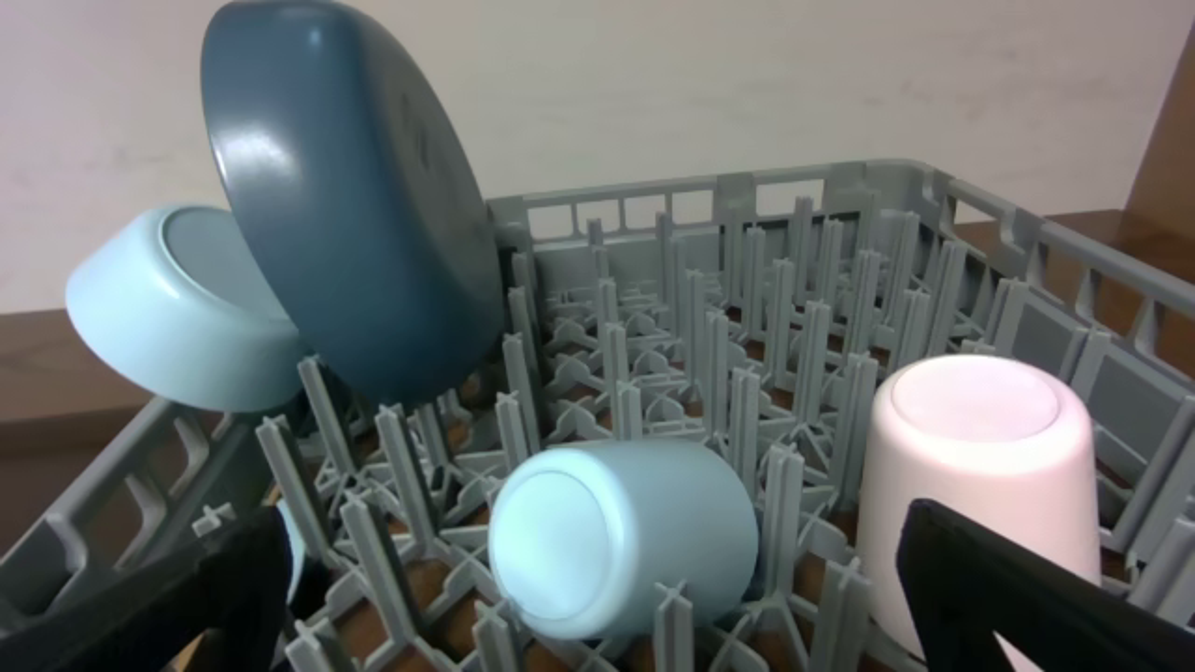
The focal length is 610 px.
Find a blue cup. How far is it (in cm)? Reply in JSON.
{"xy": [626, 532], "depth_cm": 18.1}
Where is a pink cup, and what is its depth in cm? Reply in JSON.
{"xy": [971, 476], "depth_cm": 16.8}
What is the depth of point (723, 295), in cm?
49.6
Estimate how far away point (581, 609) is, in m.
0.175
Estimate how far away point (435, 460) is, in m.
0.342
